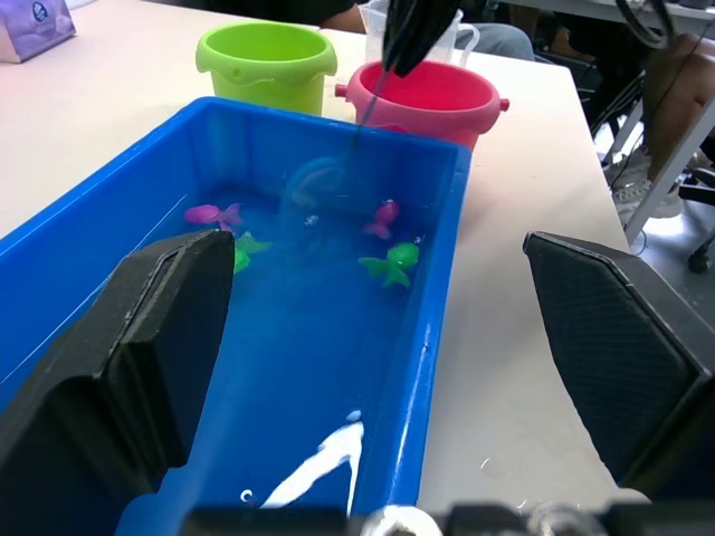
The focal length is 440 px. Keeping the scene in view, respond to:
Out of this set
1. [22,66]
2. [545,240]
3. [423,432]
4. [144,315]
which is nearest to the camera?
[144,315]

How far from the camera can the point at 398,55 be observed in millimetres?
268

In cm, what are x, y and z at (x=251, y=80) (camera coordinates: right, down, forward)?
(-7.3, -13.1, 30.7)

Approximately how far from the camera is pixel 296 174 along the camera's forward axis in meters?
0.32

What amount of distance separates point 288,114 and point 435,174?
0.11 m

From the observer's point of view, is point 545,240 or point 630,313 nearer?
point 630,313

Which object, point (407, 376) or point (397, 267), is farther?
point (397, 267)

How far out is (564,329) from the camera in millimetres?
84

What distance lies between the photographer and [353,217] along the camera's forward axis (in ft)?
1.05

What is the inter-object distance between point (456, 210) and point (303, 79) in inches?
6.48

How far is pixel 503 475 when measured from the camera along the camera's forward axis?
20.7 centimetres

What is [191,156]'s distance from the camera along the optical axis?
0.988 ft

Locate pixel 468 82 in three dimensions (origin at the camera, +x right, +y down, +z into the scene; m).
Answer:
(0.089, -0.147, 0.344)

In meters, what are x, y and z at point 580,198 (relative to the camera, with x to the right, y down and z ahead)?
(0.208, -0.065, 0.404)

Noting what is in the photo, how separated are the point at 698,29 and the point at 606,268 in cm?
116.3

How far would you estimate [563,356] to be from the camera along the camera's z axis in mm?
84

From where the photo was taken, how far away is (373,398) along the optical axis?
21.7 cm

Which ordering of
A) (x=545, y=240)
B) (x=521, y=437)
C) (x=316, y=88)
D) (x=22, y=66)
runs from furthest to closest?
1. (x=22, y=66)
2. (x=316, y=88)
3. (x=521, y=437)
4. (x=545, y=240)

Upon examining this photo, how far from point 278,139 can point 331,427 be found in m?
0.20

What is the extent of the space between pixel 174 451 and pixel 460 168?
23.9cm

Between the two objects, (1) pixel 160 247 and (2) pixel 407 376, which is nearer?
(1) pixel 160 247

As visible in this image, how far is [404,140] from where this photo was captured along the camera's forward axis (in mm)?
286

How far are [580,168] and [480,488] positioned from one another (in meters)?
0.36
